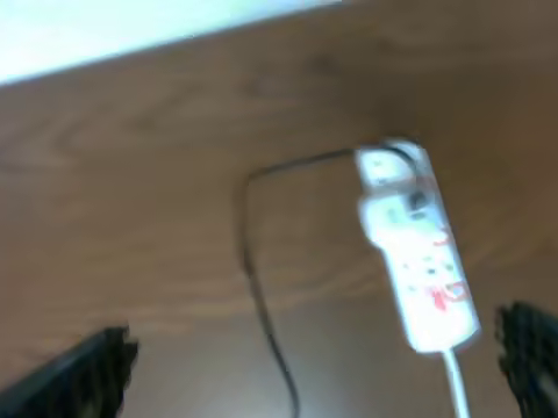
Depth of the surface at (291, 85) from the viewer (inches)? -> Close to 17.8 in.
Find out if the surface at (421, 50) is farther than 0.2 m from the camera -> Yes
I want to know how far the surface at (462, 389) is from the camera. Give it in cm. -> About 34.5 cm from the camera.
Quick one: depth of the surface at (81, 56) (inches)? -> Depth: 19.3 in.
